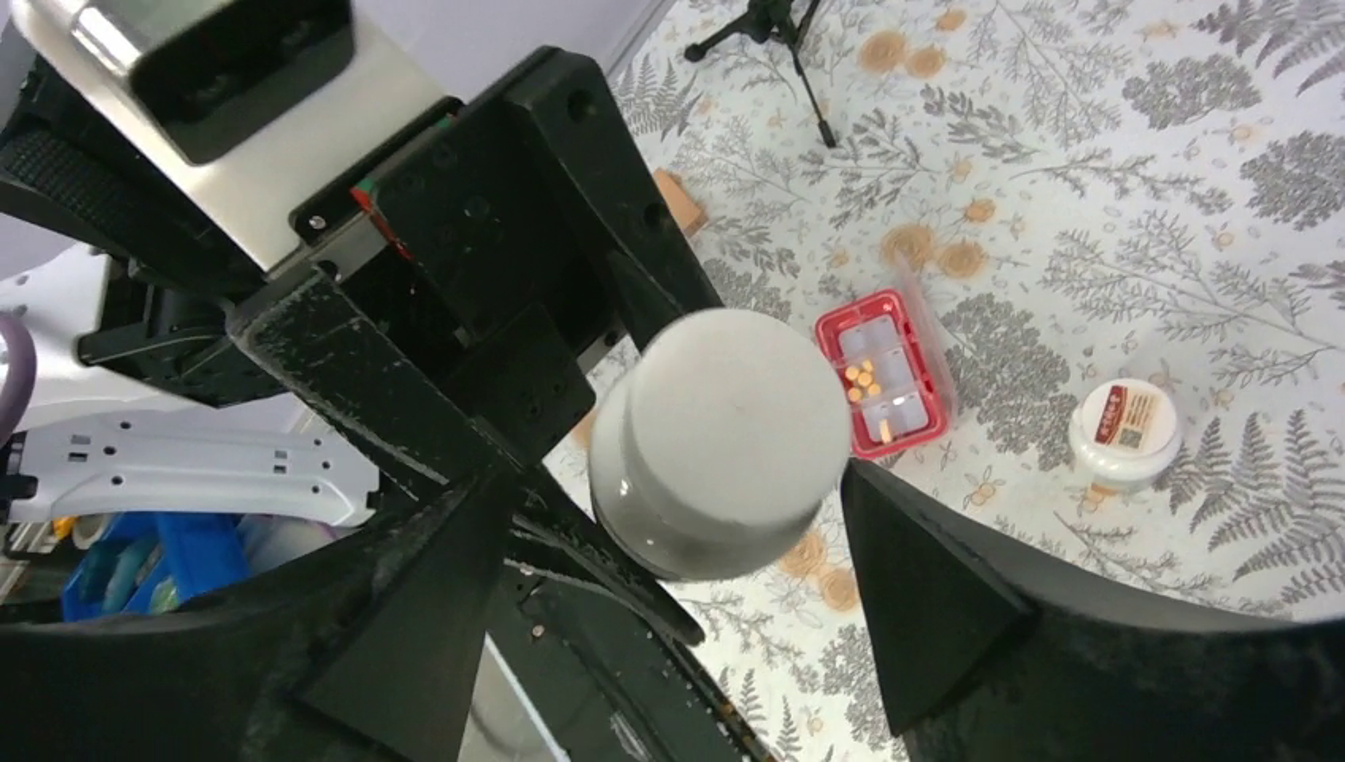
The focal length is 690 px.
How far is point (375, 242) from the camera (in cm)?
15.8
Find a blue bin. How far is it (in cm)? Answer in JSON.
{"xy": [203, 562], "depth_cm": 75.4}
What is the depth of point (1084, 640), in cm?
6.0
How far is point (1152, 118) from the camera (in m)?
0.46
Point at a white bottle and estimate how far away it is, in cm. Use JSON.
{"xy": [720, 427], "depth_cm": 11.5}
